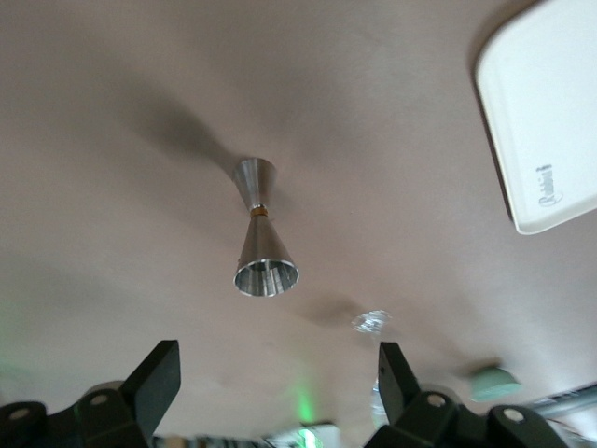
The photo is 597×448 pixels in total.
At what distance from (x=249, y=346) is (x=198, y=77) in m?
0.473

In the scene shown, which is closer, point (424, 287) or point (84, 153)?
point (84, 153)

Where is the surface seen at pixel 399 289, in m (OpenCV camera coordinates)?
(0.150, 0.094, 0.552)

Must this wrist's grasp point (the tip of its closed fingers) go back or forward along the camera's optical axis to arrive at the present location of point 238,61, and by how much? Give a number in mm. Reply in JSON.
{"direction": "forward", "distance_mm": 89}

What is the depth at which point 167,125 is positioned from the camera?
28.2cm

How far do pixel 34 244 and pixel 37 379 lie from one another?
350 mm

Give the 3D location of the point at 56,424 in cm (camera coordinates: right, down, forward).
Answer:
(-7.0, 5.6, 10.2)

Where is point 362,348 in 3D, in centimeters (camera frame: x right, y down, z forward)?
(12.0, 23.8, 71.1)

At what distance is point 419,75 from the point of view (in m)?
0.285

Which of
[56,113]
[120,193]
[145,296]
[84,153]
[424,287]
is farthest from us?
[424,287]

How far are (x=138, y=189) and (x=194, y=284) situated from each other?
0.538 ft

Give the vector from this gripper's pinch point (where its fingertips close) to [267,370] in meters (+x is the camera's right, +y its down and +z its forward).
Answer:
(-0.057, 0.218, 0.547)

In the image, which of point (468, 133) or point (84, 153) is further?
point (468, 133)

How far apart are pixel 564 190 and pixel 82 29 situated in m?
0.500

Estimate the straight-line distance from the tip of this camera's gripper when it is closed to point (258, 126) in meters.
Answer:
0.198

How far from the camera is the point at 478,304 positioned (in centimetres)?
64.5

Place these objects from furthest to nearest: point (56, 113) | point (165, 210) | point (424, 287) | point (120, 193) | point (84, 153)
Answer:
point (424, 287) > point (165, 210) > point (120, 193) > point (84, 153) > point (56, 113)

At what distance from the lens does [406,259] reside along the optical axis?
19.19 inches

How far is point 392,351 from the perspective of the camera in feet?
0.456

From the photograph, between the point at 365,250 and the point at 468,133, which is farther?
the point at 365,250

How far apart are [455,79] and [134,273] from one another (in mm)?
381

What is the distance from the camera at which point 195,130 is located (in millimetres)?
289

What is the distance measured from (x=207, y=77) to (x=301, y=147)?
0.325 feet

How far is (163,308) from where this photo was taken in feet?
1.571

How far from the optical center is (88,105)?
0.847ft

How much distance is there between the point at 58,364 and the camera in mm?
546

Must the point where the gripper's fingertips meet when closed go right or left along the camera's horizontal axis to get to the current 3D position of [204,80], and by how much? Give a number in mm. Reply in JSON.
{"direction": "left", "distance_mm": 59}
